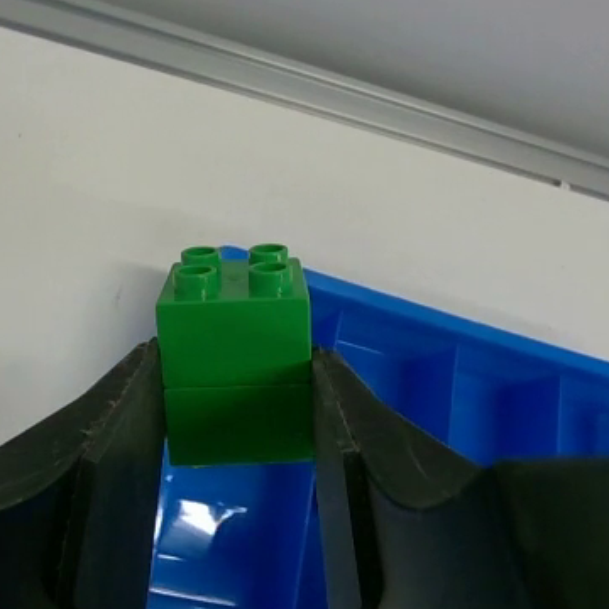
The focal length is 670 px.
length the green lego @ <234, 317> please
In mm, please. 45 mm.
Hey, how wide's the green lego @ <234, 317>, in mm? 31 mm.
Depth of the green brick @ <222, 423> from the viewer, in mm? 142 mm.
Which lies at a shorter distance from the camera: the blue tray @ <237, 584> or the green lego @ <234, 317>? The green lego.
